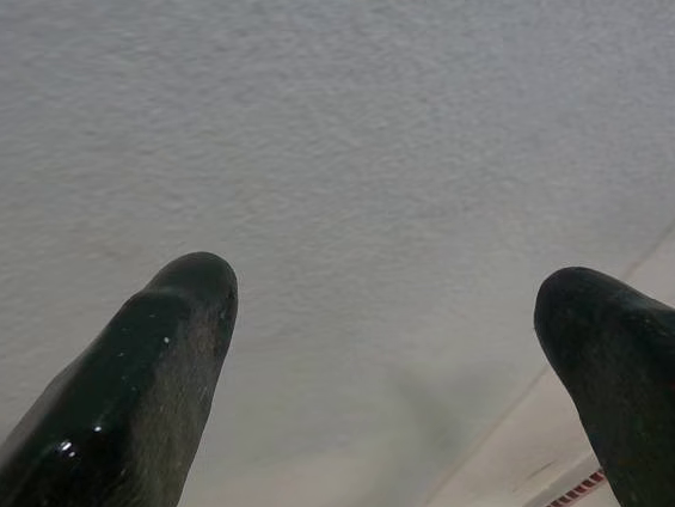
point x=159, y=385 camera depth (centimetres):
6.5
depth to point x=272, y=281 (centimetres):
19.1
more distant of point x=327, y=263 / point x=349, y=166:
point x=327, y=263
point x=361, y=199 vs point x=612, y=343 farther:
point x=361, y=199
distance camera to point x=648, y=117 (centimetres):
18.8
